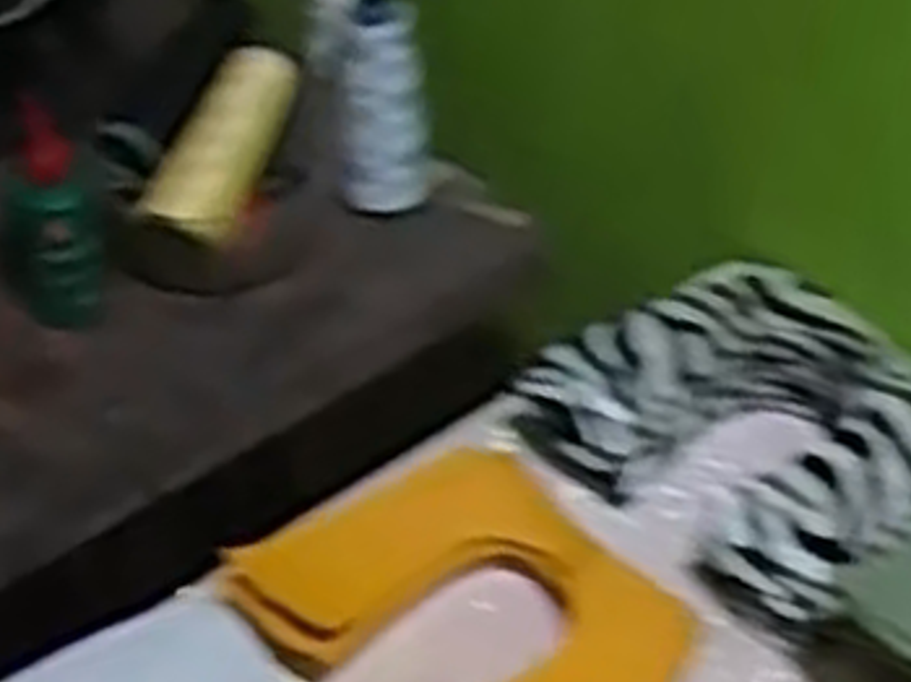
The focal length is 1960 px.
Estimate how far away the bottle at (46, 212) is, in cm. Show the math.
Edges: (46, 109), (46, 326)
Physical size ~ 10.3 cm
Size in pixels = 326 - 109 = 217 px
Distance from the camera = focal length * physical size / size in pixels = 1960 * 10.3 / 217 = 93.0 cm
